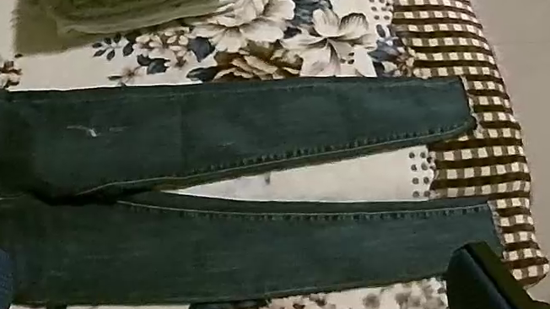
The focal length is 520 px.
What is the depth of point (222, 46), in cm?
81.5
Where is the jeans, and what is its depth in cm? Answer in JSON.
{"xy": [47, 176], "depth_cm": 70.4}
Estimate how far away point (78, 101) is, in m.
0.768
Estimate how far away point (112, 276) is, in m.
0.657
